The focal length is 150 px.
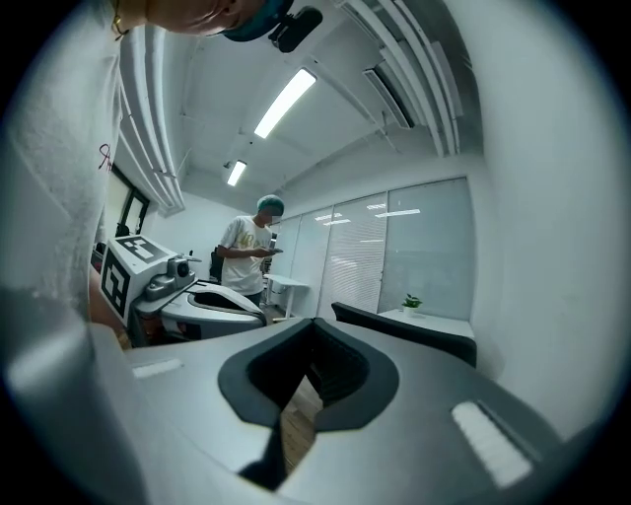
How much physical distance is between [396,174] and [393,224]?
2.932 ft

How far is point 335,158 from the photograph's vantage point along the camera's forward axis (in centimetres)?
327.2

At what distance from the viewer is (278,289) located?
137.13 inches

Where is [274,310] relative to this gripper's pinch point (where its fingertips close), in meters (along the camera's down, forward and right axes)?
(1.465, 3.314, -1.037)

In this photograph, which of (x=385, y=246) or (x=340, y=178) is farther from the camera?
(x=340, y=178)

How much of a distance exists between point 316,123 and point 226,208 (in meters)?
3.738

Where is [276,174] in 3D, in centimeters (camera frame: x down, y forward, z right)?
(-213.5, 395.5, -117.0)

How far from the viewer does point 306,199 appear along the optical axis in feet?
12.835

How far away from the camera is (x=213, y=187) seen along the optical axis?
4.021m

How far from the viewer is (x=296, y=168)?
3.625 metres

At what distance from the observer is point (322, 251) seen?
10.023ft

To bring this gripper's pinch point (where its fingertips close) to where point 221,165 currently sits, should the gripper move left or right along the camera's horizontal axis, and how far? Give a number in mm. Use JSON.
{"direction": "left", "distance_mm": 2715}

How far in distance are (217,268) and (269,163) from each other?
317.8cm

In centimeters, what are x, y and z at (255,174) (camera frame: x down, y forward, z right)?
(-219.8, 397.2, -181.8)

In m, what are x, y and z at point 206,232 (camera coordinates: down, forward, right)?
(-0.492, 3.965, -3.406)

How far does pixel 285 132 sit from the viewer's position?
2.519 metres

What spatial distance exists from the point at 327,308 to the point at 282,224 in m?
3.060

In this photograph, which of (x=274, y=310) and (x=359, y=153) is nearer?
(x=359, y=153)

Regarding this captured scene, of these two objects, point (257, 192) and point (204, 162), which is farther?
point (257, 192)

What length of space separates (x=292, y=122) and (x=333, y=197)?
171.9 centimetres

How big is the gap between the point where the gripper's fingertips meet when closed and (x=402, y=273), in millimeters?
2101

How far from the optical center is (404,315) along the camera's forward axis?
1.448m

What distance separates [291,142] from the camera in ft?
9.114

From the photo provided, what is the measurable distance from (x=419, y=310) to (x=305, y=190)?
12.505 feet

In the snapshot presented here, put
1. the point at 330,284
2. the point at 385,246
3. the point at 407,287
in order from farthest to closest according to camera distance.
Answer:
the point at 330,284, the point at 385,246, the point at 407,287

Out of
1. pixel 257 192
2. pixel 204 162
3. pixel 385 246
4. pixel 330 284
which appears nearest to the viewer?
pixel 385 246

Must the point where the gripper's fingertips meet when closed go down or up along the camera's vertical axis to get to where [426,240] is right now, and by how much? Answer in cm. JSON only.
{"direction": "up", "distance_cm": 15.8}
